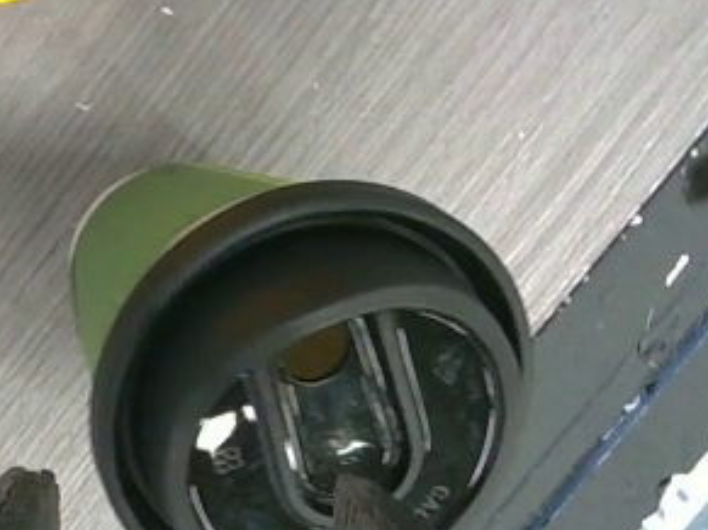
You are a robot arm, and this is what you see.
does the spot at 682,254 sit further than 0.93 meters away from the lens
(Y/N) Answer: N
